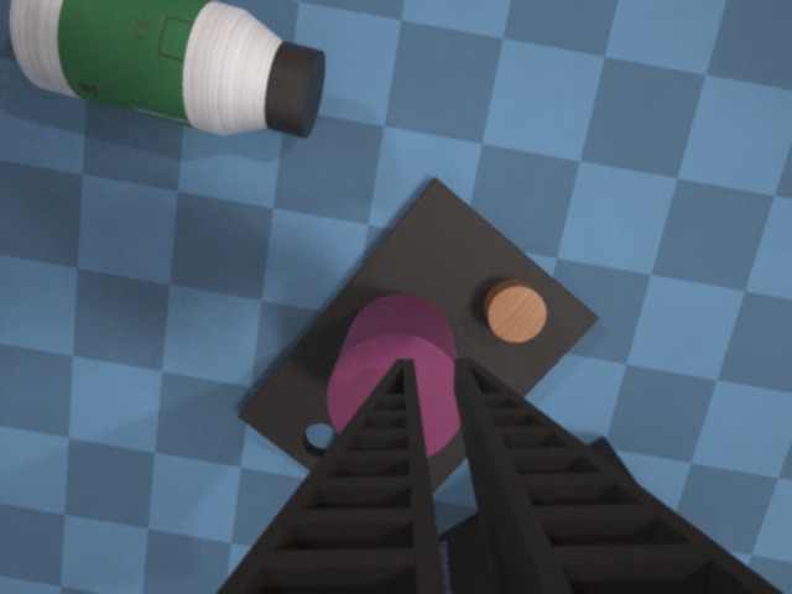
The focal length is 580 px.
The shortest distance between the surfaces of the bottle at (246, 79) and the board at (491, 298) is 4.6cm.
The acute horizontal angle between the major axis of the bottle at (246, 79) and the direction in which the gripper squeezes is 15 deg.
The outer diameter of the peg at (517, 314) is 2.2cm.
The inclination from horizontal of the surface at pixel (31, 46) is 25 deg.
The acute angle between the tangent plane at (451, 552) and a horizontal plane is 90 deg.
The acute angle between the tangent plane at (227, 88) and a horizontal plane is 30 deg.
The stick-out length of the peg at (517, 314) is 1.3cm.
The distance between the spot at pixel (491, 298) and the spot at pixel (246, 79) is 11.4cm.
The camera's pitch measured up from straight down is 13 deg.
